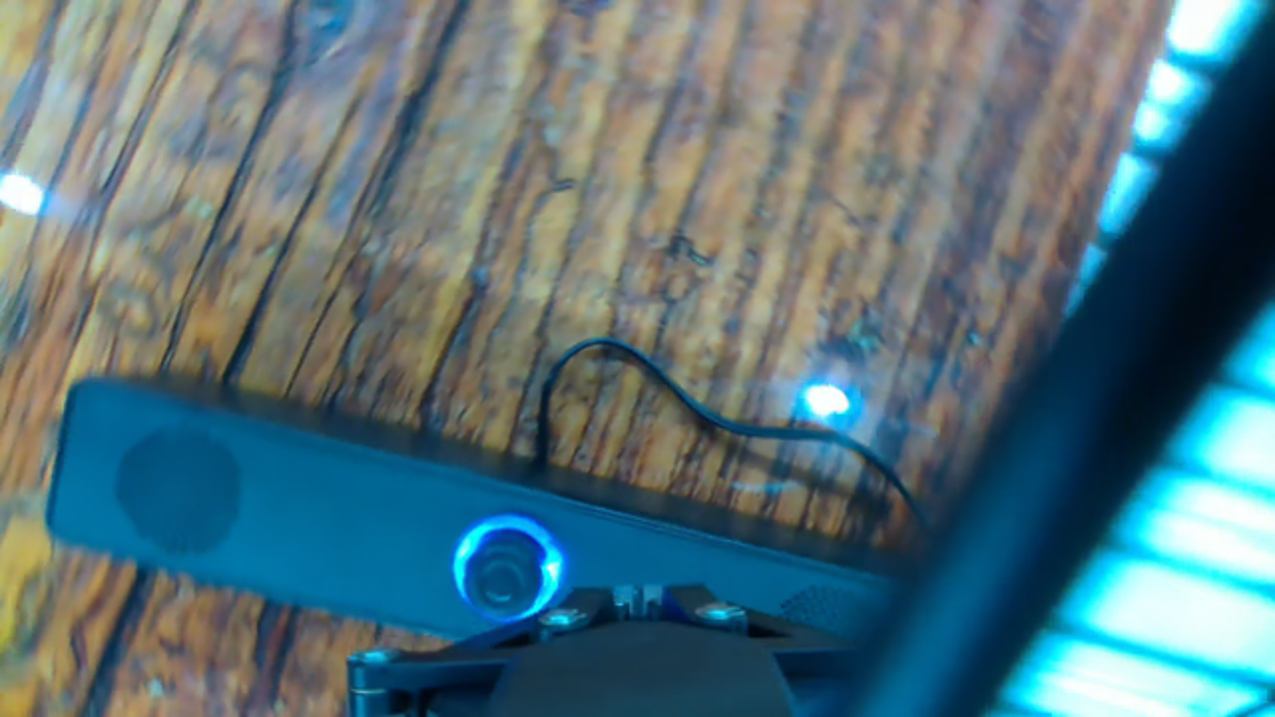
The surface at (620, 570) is 5.2cm above the work surface.
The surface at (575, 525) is 5.5cm above the work surface.
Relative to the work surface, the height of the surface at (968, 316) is 0.0cm.
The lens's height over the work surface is 36.3cm.
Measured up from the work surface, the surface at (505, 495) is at 5.6cm.
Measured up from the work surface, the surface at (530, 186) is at 0.0cm.
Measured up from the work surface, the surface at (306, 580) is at 5.4cm.
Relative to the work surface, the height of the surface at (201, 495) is 5.7cm.
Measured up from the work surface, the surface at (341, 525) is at 5.6cm.
